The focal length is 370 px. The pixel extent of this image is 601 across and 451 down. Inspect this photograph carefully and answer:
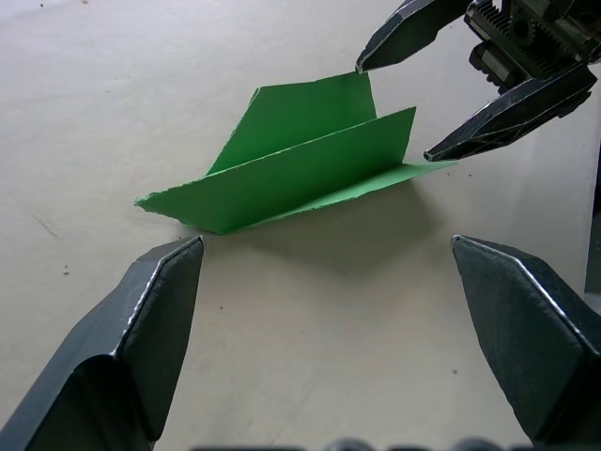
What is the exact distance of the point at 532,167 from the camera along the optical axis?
0.830ft

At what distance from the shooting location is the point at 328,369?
0.139 meters

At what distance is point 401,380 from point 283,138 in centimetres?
12.0

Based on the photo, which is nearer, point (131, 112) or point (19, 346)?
point (19, 346)

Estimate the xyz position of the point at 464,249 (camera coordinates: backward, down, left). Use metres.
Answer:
(-0.097, 0.007, -0.043)

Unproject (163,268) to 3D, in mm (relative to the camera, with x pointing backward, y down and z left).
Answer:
(-75, 9, 28)

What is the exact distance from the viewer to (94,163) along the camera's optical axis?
163 mm

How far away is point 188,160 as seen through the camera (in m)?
0.178

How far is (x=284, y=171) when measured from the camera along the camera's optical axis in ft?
0.514

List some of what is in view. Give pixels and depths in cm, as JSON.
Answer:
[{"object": "airplane", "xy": [301, 161], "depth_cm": 15.8}]

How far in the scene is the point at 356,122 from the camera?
0.675ft

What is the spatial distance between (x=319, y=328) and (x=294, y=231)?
0.047m

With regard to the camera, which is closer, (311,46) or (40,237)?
(40,237)

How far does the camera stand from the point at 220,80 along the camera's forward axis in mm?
208

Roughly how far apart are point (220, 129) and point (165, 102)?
32 mm

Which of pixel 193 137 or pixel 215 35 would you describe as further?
pixel 215 35

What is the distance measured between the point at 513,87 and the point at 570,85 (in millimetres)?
26

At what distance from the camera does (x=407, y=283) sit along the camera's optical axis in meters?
0.174
